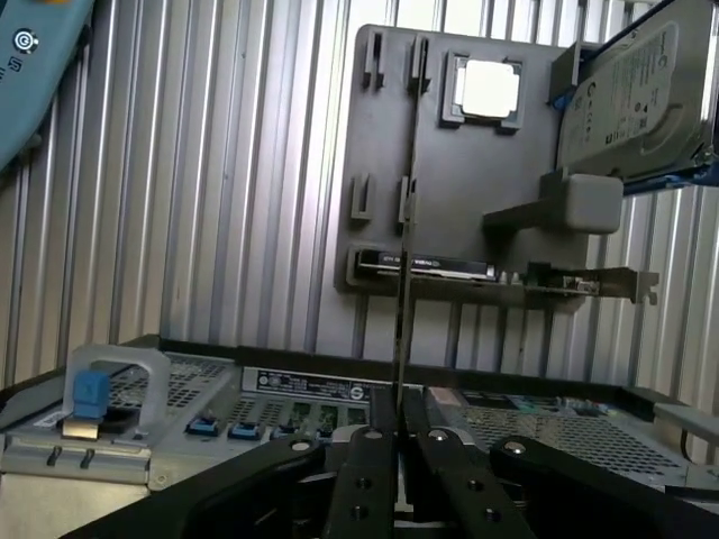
**Question:** How far does the camera sit from the spot at pixel x=369, y=445?
**Answer:** ~10.4 centimetres.

**Question:** How far does the camera sit from the spot at pixel x=198, y=226?
**Answer:** ~35.6 centimetres.

**Question:** How far does the camera sit from the spot at pixel x=210, y=143?
**Answer:** ~35.5 centimetres.

**Question:** How far does the camera sit from the spot at pixel x=534, y=75?
**Answer:** ~35.8 centimetres.

**Question:** How far does the camera sit from the spot at pixel x=352, y=263?
**Answer:** ~32.1 centimetres.

**Question:** How far does the camera sit from the spot at pixel x=508, y=394?
**Answer:** ~35.2 centimetres.

